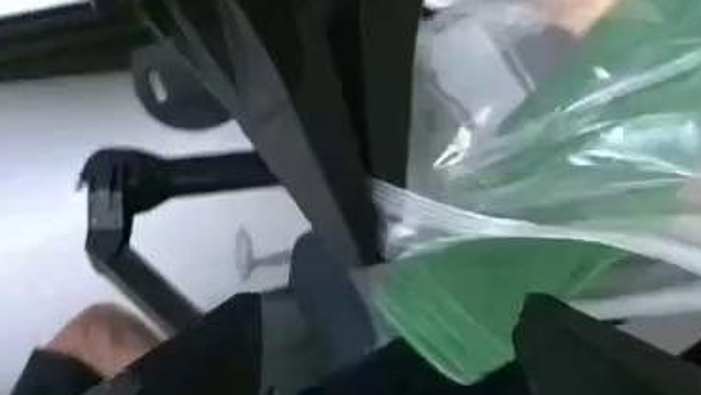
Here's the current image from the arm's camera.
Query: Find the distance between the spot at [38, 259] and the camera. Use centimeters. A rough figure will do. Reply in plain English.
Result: The camera sees the spot at [38, 259] at a depth of 244 cm.
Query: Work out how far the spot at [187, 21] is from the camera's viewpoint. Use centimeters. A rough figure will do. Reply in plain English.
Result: Relative to the camera, the spot at [187, 21] sits at a depth of 10 cm.
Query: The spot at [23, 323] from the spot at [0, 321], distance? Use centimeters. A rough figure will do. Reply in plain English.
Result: A string stretched from the spot at [23, 323] to the spot at [0, 321] would measure 10 cm.
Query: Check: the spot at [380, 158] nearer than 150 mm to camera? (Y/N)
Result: Y
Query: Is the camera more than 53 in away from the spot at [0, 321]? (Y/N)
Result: Y
